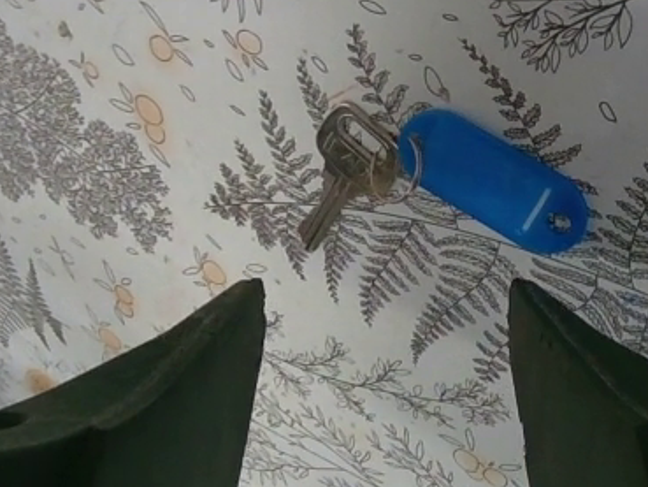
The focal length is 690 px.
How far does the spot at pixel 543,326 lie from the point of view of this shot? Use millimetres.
114 mm from the camera.
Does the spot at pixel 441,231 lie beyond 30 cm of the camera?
No
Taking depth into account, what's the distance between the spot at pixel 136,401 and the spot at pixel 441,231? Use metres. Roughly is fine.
0.11 m or so.
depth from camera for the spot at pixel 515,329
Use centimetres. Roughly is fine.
It's 14 cm away.
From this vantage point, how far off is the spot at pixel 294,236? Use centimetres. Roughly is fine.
Depth: 21 cm.
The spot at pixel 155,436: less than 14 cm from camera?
Yes
